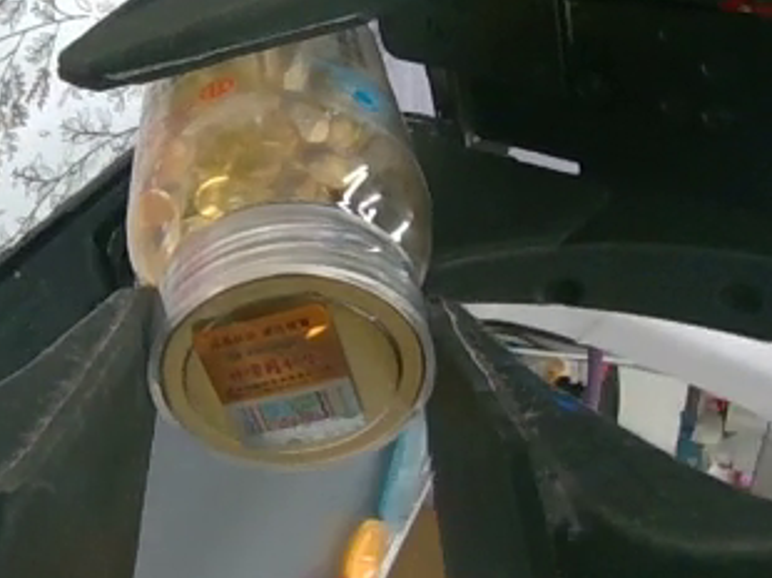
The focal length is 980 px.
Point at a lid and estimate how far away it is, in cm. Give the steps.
Position in the image: (295, 360)
Endpoints: (160, 335), (427, 335)
Size in pixels = 427 - 160 = 267 px
True size ~ 3.5 cm
Distance from the camera = focal length * true size / size in pixels = 980 * 3.5 / 267 = 12.8 cm
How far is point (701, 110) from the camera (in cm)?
17.9
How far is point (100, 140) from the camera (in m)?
0.423
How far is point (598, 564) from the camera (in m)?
0.062
